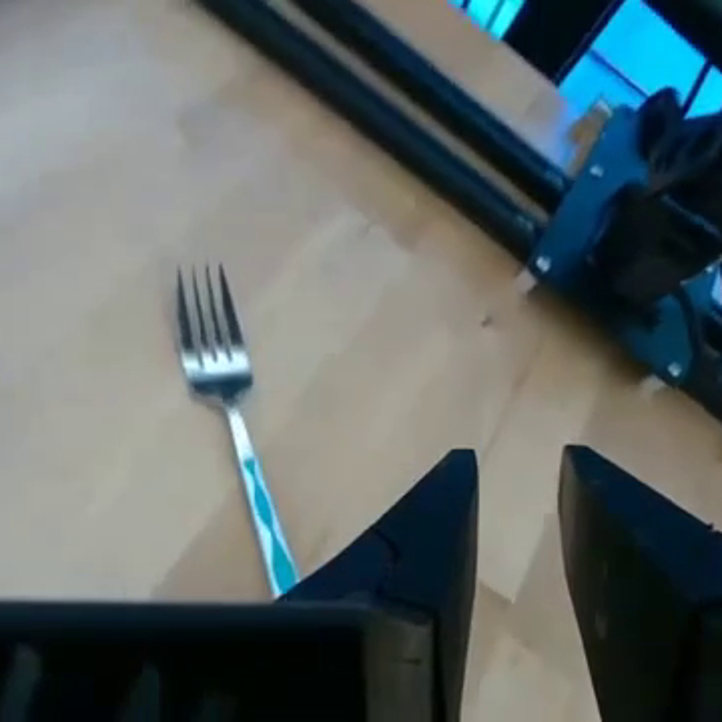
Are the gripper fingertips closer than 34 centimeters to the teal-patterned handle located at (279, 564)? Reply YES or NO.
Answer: YES
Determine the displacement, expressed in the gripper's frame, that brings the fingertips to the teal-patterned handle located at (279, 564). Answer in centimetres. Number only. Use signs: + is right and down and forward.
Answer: [-8.4, 11.5, 13.1]
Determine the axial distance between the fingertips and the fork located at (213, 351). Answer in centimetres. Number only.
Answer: 18.4
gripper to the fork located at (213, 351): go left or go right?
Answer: left
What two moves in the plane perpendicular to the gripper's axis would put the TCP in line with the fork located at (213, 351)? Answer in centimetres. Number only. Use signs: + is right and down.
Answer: [-12.0, 3.9]
